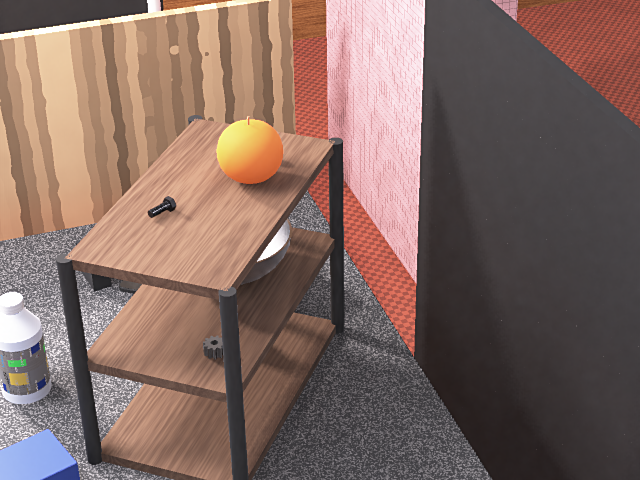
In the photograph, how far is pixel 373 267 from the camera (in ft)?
9.89

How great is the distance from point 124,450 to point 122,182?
63.5 cm

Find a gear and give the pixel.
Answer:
(213, 347)

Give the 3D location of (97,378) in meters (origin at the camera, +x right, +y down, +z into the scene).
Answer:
(-0.297, 0.185, 1.694)

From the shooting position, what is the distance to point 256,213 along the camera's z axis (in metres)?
1.47

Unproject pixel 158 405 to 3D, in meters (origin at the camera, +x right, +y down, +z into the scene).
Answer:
(-0.207, 0.212, 1.625)

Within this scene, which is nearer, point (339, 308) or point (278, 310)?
point (278, 310)

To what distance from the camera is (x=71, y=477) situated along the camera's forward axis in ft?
4.93

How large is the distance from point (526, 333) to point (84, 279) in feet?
2.17

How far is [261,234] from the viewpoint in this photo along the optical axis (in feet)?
4.69

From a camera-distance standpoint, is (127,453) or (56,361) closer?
(127,453)

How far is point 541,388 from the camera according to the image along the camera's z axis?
1864 millimetres

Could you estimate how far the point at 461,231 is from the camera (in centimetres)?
205.1

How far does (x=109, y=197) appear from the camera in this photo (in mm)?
2085

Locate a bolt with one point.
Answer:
(163, 207)

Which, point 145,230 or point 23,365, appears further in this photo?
point 23,365

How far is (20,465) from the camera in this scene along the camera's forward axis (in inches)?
58.86

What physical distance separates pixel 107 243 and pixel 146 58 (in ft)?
2.05

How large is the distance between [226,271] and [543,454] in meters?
0.75
